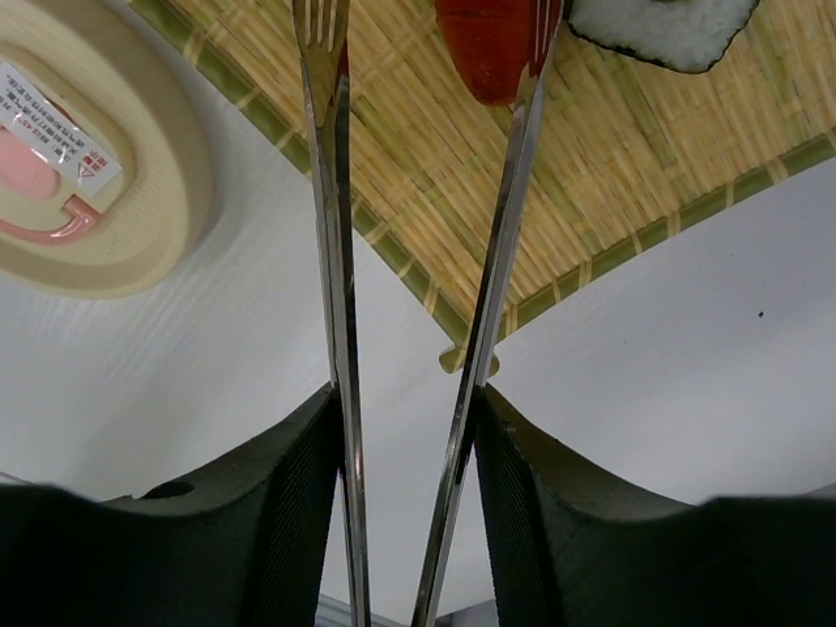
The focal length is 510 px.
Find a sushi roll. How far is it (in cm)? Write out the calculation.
Pixel: (683, 35)
Endpoints: (580, 36), (733, 36)
Size in the image = 733 - 580 = 153 px
Actual size ~ 3.6 cm
Distance from the camera = focal length * actual size / size in the image = 510 * 3.6 / 153 = 12.0 cm
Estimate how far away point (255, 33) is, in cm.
14.7
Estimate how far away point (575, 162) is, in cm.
16.8
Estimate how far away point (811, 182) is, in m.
0.172
